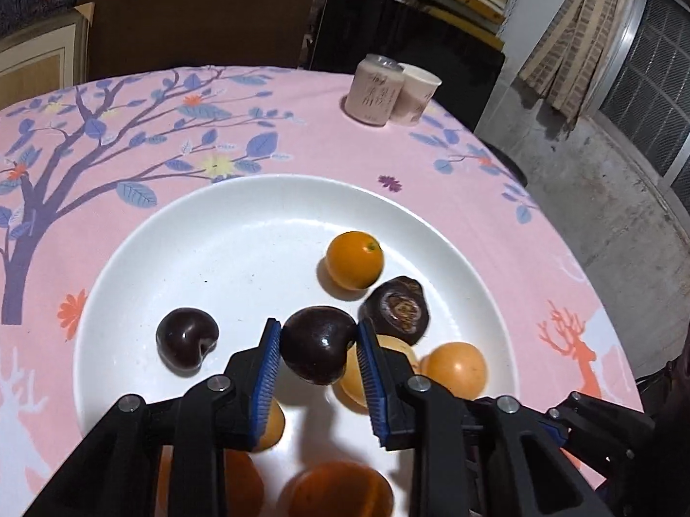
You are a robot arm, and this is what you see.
Does a 1 centimetre opening suffice to grasp the smooth dark purple fruit at pixel column 317, row 336 across its width? Nope.
Give the depth of the pale round fruit at pixel column 455, row 364 relative to the camera. Measure in cm. Roughly is fine. 15
Give me the range from the camera to the white plate. Measure in cm. Roughly is fine. 19
distance camera the smooth dark purple fruit at pixel column 317, row 336
Measure in cm. Roughly is fine. 11
